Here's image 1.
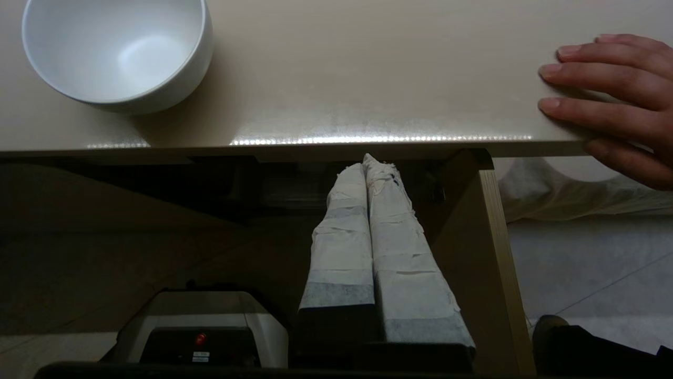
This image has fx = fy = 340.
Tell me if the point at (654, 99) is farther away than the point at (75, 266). no
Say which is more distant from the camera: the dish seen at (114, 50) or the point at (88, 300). point at (88, 300)
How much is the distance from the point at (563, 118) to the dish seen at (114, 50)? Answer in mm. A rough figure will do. 352
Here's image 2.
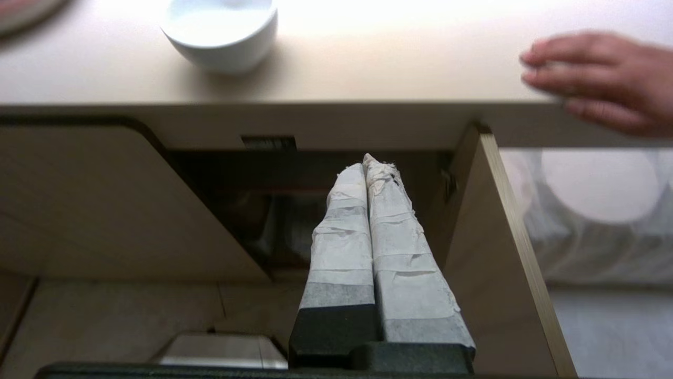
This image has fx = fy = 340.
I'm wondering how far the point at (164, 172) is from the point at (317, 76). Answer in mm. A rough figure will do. 267
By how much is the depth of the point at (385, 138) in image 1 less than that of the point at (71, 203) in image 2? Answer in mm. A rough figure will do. 307
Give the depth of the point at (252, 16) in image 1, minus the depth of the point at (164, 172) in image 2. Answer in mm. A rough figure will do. -191
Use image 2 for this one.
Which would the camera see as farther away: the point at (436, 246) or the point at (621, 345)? point at (621, 345)
